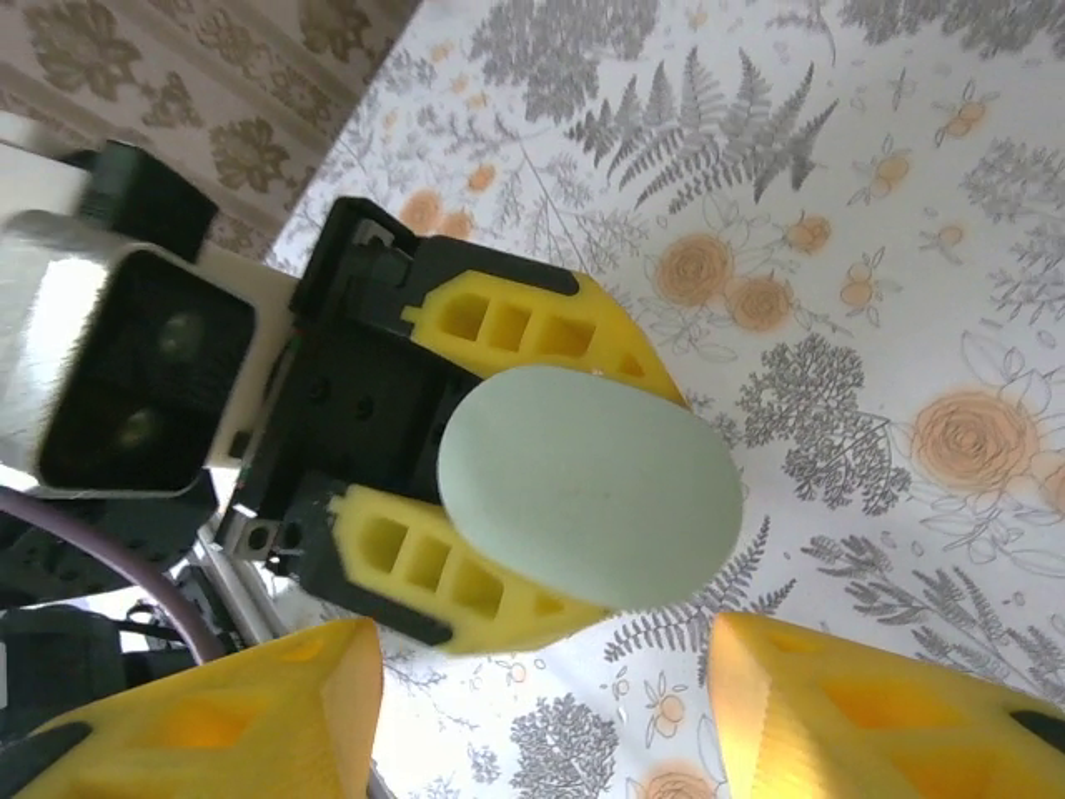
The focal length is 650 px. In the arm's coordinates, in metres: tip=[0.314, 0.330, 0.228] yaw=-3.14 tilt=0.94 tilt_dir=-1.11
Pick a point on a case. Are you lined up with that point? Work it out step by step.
Case: at (586, 486)
Going straight down, the gripper lands at: (812, 642)
Error right in the image ≈ -0.002 m
Error up in the image ≈ 0.027 m
Image right, in the arm's axes = (cos(yaw), sin(yaw)) = (cos(-3.14), sin(-3.14)) = (-1.000, -0.002)
Image up, in the arm's axes = (-sin(yaw), cos(yaw)) = (0.002, -1.000)
Move = error right × image right + error up × image up = -0.002 × (-1.000, -0.002) + 0.027 × (0.002, -1.000) = (0.002, -0.027) m
New position = tip + move = (0.314, 0.330) + (0.002, -0.027) = (0.316, 0.303) m
Distance to move = √(0.002² + (-0.027)²) = 0.027 m
Lined up (within 0.02 m)? 0.027 ≥ 0.02, so no
